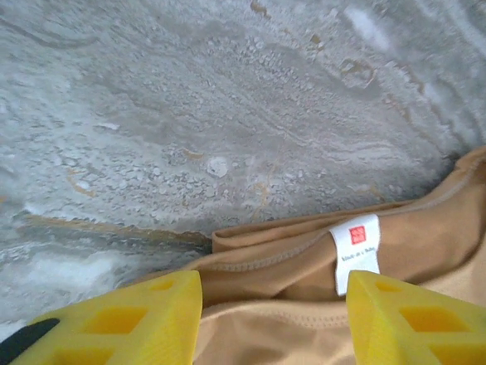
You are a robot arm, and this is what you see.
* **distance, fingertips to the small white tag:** 7.4 centimeters
